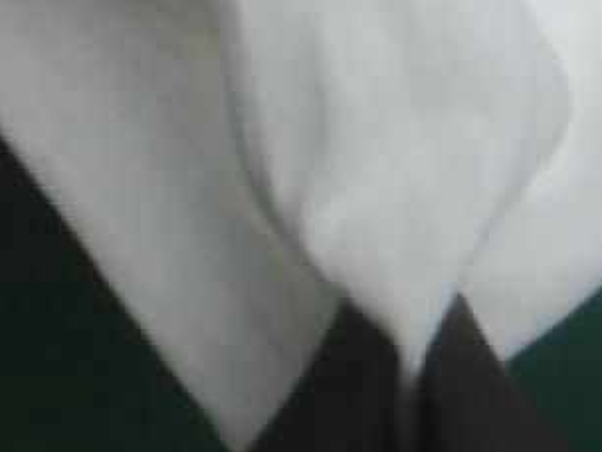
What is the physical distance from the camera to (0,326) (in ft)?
0.65

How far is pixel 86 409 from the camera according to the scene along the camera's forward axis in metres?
0.21

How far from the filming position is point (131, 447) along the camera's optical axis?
21.6 cm

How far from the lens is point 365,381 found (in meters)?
0.10

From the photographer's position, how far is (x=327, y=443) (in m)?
0.09

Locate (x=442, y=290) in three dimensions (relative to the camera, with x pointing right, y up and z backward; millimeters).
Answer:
(17, -8, -117)

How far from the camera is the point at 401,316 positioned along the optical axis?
0.356ft

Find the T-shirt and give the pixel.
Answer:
(410, 76)

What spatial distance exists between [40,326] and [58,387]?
0.047ft

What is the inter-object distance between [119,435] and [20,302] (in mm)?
37

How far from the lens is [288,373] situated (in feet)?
0.48

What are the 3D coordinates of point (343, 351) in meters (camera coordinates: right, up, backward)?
(0.004, -0.013, -0.101)

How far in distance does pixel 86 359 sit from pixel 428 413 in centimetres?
12.5

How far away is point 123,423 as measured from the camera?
21.4 cm
